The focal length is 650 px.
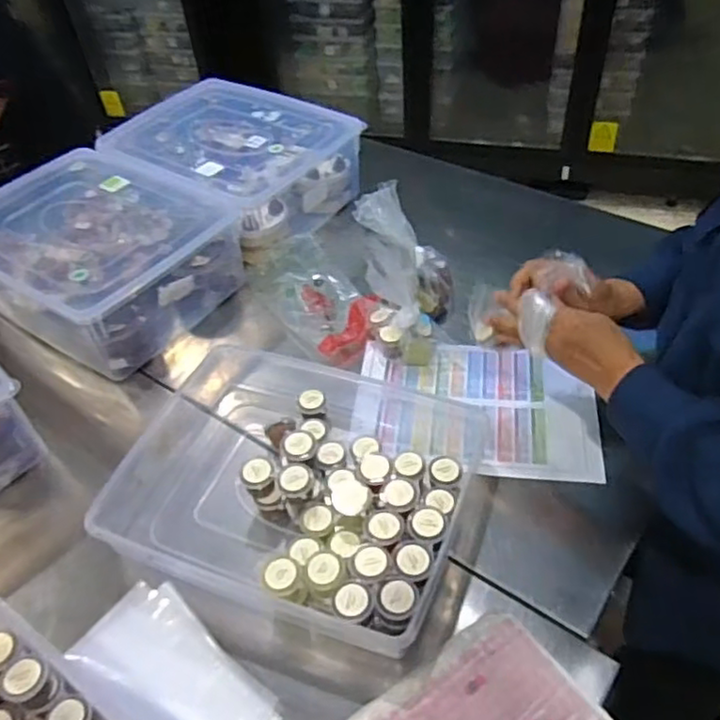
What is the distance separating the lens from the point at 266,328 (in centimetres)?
95.5

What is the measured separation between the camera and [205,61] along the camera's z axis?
7.213 ft

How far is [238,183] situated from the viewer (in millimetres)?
986

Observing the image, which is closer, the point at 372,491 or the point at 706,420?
the point at 706,420

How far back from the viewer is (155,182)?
984 millimetres

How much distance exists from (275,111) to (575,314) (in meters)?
0.694

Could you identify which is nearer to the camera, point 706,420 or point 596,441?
point 706,420

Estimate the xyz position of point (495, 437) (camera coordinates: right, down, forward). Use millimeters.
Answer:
(160, 92, 765)

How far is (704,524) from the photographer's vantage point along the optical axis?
0.537 metres

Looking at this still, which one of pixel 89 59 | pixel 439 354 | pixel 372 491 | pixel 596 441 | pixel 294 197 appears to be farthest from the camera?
pixel 89 59

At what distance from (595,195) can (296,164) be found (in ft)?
4.389

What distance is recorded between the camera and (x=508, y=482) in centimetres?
72.1

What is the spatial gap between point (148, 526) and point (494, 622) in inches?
14.98

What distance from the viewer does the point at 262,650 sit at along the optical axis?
60.6cm

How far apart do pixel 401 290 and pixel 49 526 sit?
1.631ft

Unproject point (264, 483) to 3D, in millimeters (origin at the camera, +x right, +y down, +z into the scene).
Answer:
(-100, 130, 680)

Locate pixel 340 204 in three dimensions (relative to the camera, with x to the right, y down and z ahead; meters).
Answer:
(-0.031, -0.256, 1.093)

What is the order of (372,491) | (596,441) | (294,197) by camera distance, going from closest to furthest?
1. (372,491)
2. (596,441)
3. (294,197)

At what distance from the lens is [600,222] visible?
111.6cm

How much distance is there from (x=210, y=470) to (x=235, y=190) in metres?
0.433

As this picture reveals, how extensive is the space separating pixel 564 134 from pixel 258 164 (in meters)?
1.356

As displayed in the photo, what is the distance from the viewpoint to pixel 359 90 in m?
2.288

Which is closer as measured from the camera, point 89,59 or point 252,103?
point 252,103
